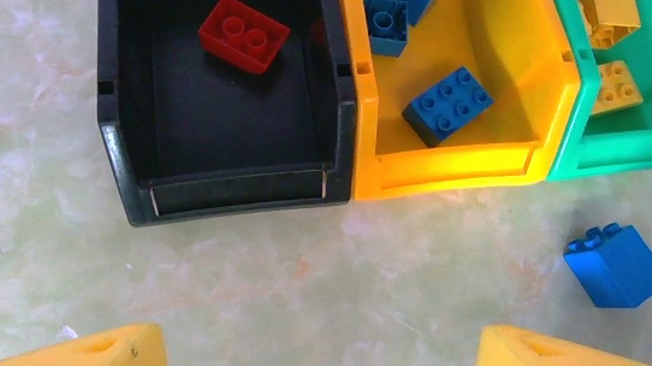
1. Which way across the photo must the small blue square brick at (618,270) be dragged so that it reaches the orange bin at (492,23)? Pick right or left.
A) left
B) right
A) left
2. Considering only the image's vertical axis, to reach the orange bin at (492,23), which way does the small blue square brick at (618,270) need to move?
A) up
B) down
A) up
